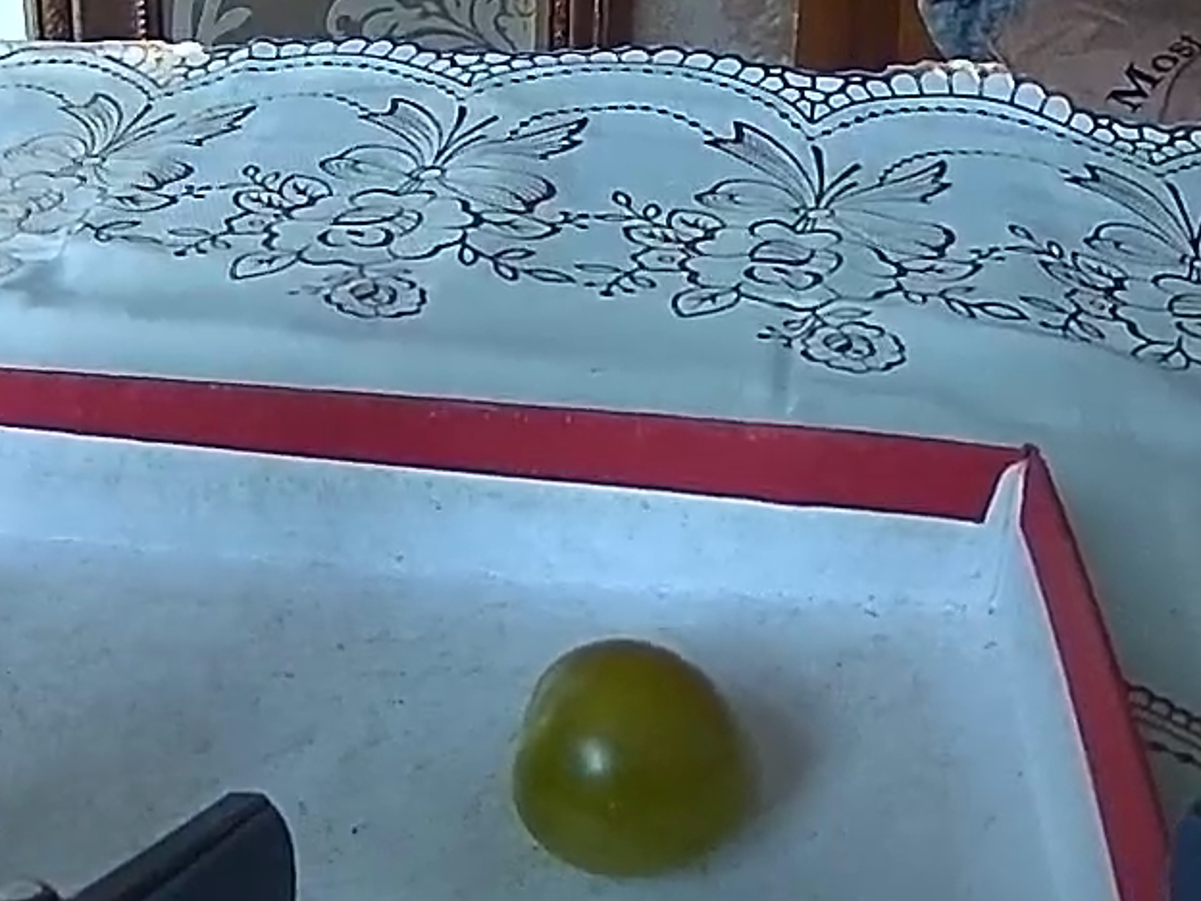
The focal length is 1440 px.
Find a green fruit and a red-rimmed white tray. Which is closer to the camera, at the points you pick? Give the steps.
Green fruit: pixel (630, 740), depth: about 19.0 cm
Red-rimmed white tray: pixel (126, 601), depth: about 24.4 cm
Depths: 19.0 < 24.4
Closer: green fruit
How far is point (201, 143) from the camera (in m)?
0.452
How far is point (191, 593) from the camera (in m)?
0.248
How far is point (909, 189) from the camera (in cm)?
45.2
